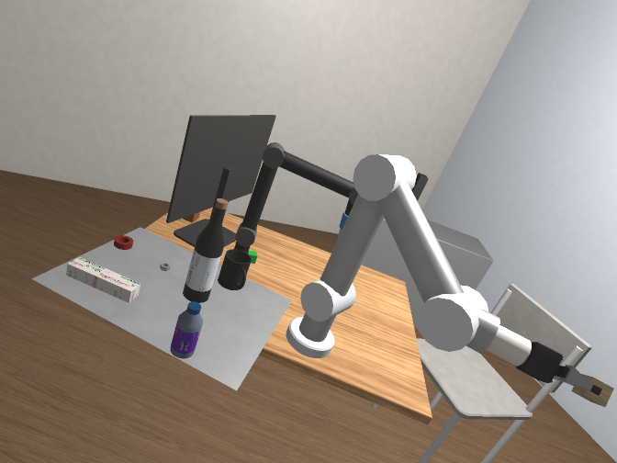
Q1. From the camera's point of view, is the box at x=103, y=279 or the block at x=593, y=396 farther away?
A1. The box

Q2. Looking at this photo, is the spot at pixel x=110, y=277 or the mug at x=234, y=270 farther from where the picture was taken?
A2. The mug at x=234, y=270

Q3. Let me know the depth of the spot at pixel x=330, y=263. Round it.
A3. 101 cm

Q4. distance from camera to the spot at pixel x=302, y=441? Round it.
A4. 178 cm

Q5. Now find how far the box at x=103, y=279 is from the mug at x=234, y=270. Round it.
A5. 36 cm

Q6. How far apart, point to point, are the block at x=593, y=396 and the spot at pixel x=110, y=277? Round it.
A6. 104 cm

